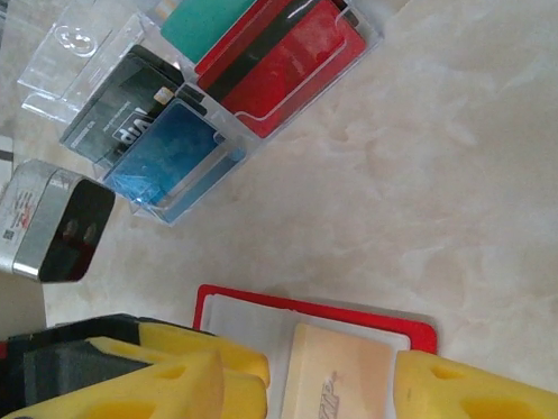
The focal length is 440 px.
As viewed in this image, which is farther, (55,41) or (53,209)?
(55,41)

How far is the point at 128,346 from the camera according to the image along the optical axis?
161 mm

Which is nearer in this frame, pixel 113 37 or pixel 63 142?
pixel 113 37

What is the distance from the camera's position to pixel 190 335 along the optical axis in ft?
0.679

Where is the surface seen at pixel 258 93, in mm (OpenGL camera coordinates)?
(-12, 68, -261)

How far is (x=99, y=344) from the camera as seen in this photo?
0.156 m

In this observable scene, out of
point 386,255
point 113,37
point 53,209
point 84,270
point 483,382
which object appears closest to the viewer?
point 483,382

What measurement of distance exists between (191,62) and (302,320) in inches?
6.30

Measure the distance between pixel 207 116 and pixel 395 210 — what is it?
128mm

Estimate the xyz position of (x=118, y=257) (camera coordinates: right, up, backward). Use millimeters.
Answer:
(-130, -39, -367)

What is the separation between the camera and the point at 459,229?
0.197m

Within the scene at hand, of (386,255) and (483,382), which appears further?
(386,255)

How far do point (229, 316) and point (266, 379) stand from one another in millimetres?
75

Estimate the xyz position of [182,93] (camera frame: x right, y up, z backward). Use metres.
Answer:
(-0.057, 0.068, -0.263)

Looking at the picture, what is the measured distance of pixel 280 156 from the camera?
10.80 inches

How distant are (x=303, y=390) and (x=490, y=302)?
102mm

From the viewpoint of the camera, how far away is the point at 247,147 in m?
0.286

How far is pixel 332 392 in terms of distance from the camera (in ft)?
0.703

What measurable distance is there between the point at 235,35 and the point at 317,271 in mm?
136

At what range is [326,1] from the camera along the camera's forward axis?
0.227 m

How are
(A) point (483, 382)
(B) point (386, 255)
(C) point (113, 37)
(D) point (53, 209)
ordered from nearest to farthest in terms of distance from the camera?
(A) point (483, 382)
(D) point (53, 209)
(B) point (386, 255)
(C) point (113, 37)

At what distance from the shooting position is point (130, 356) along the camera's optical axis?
0.490 ft

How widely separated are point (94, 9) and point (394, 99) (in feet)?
0.616
